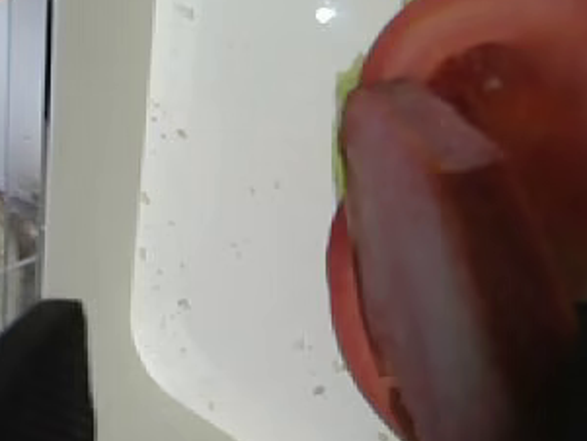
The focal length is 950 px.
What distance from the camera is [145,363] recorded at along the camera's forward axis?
0.901 ft

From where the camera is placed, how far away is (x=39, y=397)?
4.05 inches

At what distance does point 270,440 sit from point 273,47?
0.338 feet

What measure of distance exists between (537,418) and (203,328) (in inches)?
6.00

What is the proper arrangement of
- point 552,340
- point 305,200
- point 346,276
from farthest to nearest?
1. point 305,200
2. point 346,276
3. point 552,340

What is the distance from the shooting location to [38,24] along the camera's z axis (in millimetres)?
224

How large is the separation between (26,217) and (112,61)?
7.2cm

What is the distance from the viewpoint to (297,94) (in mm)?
210

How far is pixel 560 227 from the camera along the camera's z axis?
0.493 feet

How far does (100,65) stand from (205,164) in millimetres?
35

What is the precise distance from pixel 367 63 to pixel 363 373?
60 mm

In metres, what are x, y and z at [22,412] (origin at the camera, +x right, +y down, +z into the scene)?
(-0.027, 0.019, 0.098)

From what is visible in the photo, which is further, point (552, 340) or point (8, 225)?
point (8, 225)

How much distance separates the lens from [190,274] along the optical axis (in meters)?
0.25

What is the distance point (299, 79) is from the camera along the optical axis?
0.21m

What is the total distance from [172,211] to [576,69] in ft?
0.44

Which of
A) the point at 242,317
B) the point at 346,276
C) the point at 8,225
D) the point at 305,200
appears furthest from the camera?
the point at 8,225

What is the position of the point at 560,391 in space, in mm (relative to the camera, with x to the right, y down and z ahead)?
(31, 19, 112)

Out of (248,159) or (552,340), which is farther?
(248,159)

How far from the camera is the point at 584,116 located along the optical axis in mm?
140

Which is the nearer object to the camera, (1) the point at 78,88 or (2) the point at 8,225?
(1) the point at 78,88

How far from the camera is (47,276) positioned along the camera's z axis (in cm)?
24.9

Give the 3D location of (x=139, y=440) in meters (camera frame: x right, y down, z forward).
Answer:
(-0.041, 0.057, 0.262)
